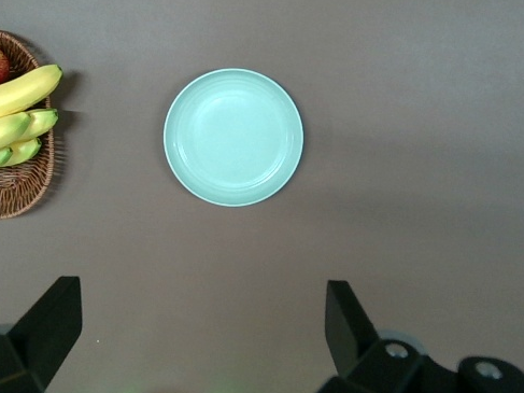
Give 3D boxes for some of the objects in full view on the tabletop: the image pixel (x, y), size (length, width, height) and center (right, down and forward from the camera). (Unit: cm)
turquoise plate: [232, 137], [19.4, 19.3, 1.9], [-4.2, -8.4, 60.2] cm

